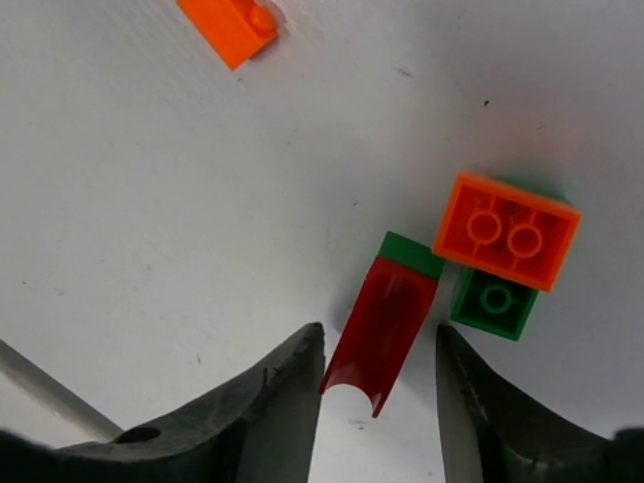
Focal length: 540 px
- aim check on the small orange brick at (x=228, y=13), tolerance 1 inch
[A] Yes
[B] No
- B
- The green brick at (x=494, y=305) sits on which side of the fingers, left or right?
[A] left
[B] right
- B
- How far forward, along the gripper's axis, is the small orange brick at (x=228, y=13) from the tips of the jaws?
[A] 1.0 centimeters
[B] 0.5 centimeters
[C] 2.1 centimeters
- C
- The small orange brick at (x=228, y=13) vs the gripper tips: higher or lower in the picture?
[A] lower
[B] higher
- B
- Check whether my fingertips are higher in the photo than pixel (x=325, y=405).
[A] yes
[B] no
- A
